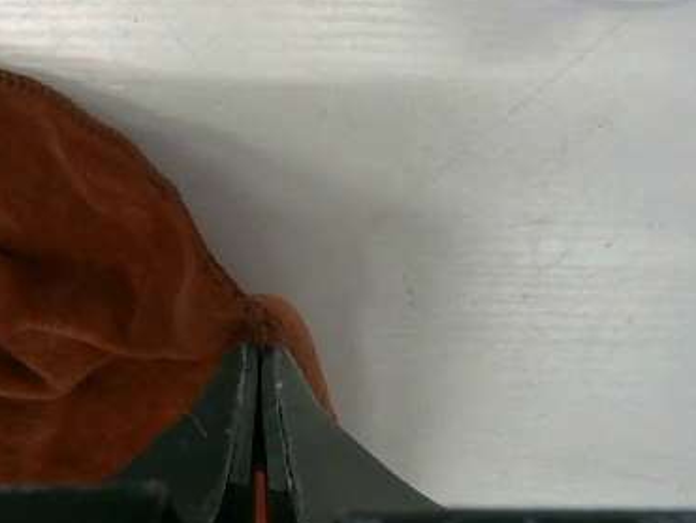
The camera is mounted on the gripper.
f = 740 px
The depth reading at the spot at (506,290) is 25.9 centimetres.
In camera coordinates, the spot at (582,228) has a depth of 25.2 centimetres.
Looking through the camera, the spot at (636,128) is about 24.3 centimetres away.
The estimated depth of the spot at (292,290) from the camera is 26.3 centimetres.
